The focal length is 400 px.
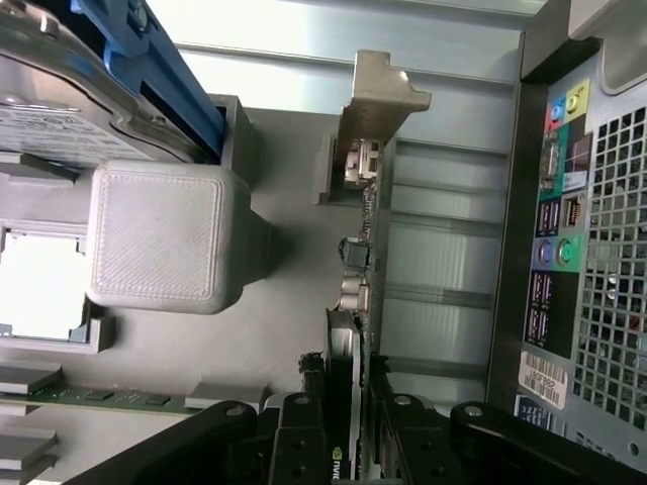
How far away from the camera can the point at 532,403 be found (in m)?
0.190

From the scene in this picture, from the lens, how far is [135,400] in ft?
0.689

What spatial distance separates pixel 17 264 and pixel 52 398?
0.237 ft

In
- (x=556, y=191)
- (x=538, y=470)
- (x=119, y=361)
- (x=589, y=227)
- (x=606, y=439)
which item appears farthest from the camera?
(x=119, y=361)

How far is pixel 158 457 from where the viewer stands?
79mm

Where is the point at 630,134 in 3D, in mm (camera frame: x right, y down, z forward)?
(114, -42, 146)

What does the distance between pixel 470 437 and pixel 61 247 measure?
0.202m

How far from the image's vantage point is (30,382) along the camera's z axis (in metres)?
0.203

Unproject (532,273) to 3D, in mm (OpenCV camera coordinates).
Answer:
(106, 13, 201)

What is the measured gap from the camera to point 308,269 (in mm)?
214

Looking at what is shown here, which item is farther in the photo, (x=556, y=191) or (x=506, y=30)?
(x=506, y=30)

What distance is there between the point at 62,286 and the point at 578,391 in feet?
0.789

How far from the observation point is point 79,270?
0.199 m

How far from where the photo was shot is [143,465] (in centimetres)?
7.7

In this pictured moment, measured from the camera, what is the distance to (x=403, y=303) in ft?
0.717

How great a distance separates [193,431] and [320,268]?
5.19 inches

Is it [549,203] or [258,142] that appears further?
[258,142]
